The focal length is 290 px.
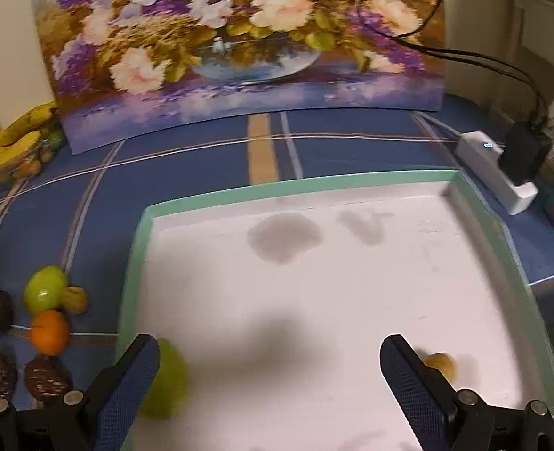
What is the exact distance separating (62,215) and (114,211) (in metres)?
0.086

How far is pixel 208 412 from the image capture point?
14.9 cm

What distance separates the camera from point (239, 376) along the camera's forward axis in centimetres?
16.4

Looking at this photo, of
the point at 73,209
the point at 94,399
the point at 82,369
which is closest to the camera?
the point at 94,399

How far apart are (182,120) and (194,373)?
1.075 feet

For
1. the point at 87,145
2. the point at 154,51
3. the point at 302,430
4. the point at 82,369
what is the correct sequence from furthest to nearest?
the point at 87,145, the point at 154,51, the point at 82,369, the point at 302,430

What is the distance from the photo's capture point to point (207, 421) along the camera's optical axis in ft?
0.475

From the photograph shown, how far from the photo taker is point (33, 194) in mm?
318

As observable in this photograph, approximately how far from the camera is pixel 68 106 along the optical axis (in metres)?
0.325

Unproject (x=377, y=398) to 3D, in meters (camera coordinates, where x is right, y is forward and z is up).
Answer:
(0.064, 0.148, -0.105)

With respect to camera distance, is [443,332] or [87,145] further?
[87,145]

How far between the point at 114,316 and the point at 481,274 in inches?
11.99

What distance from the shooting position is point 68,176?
32.9 cm

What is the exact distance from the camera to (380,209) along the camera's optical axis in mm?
245

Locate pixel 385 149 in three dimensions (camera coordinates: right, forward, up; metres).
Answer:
(0.125, 0.311, 0.090)

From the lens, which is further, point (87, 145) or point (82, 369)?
point (87, 145)

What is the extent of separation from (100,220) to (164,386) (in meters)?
0.203

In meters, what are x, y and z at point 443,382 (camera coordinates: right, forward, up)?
(0.052, 0.068, -0.046)

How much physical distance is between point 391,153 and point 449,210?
100 mm

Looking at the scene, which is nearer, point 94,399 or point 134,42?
point 94,399

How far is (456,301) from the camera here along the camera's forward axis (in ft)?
0.603

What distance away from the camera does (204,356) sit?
0.569 feet
